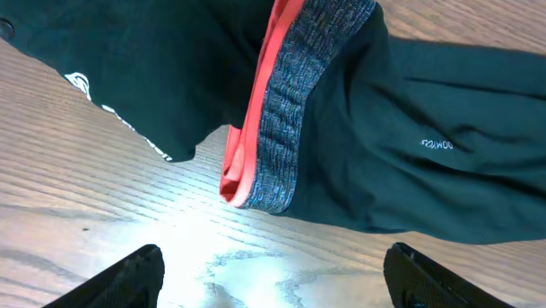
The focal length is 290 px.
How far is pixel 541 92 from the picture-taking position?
0.299 metres

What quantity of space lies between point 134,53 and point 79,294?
17.2 cm

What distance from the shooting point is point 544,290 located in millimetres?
326

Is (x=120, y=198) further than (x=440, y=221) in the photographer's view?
No

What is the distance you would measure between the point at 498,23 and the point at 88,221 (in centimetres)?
43.9

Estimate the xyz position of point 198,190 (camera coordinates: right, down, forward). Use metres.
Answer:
(-0.069, 0.034, 0.269)

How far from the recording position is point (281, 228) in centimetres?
28.2

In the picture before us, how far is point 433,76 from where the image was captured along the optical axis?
0.285 metres

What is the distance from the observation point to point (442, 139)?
11.31 inches

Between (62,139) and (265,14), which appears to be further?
(62,139)

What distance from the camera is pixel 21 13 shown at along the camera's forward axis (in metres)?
0.182

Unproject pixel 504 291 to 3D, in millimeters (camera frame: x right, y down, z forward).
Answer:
(260, 154, 320)

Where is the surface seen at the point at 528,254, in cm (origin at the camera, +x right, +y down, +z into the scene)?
(28.6, 11.2, 31.9)

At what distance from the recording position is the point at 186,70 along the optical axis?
20.1 centimetres

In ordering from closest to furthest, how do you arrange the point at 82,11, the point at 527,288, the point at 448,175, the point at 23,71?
the point at 82,11, the point at 23,71, the point at 448,175, the point at 527,288

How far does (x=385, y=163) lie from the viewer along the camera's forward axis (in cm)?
28.3

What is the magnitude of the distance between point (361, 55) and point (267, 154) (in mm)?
145

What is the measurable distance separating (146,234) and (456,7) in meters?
0.369

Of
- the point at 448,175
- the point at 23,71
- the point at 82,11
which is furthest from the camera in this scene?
the point at 448,175

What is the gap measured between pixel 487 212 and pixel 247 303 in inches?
10.41

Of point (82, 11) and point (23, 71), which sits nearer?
point (82, 11)

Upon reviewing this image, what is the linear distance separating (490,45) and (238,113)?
26.7 cm

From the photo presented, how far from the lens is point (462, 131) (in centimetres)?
29.0
